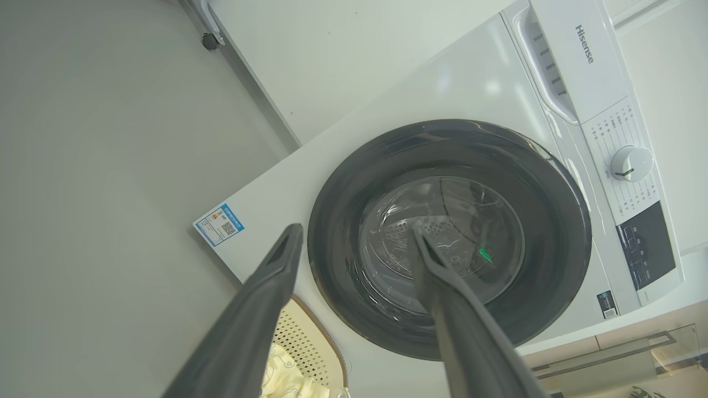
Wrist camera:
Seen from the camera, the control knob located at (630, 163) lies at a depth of 38.4 cm.
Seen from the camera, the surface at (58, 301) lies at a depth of 38.9 cm.
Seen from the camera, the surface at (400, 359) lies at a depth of 61.2 cm.
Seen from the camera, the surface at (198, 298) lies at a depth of 57.5 cm.
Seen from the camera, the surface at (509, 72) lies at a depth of 38.7 cm.
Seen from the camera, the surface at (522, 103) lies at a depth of 39.8 cm.
